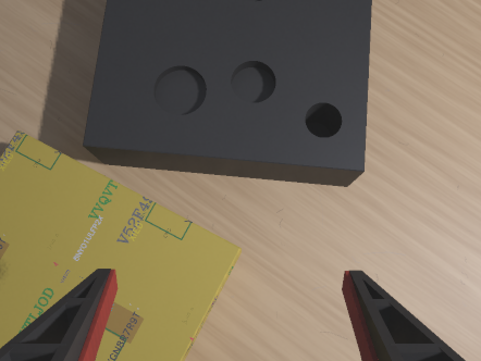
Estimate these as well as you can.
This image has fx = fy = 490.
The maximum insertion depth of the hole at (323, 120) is 0.03 m.
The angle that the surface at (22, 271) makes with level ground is 0 deg.
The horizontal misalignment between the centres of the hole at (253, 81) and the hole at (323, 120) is 0.04 m.
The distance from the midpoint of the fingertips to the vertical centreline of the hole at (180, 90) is 0.10 m.
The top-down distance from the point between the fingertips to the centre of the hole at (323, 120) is 0.09 m.
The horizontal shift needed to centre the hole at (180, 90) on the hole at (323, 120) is 0.08 m.
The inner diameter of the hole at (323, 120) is 0.02 m.
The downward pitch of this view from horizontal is 78 deg.
